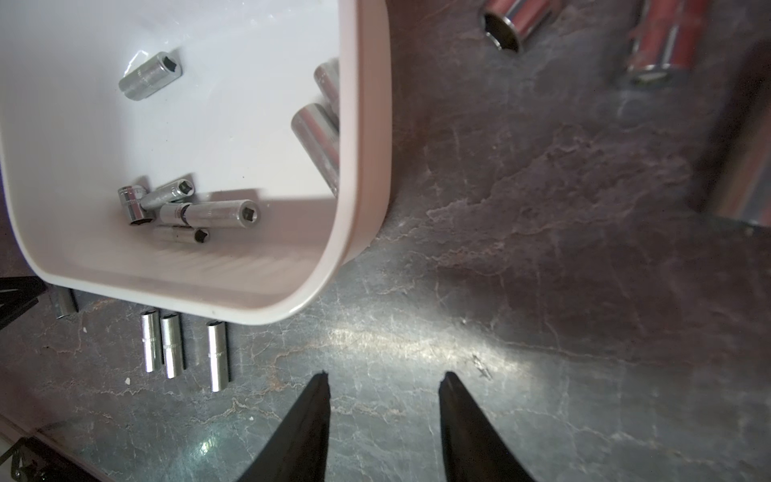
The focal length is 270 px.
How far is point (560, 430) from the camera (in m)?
0.123
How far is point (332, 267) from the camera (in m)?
0.083
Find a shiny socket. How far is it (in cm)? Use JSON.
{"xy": [159, 71], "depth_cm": 18.9}
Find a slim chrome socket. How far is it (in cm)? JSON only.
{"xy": [218, 342], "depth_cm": 19.4}
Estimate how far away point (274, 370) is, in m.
0.187
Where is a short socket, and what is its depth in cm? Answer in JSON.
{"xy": [129, 193], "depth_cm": 20.7}
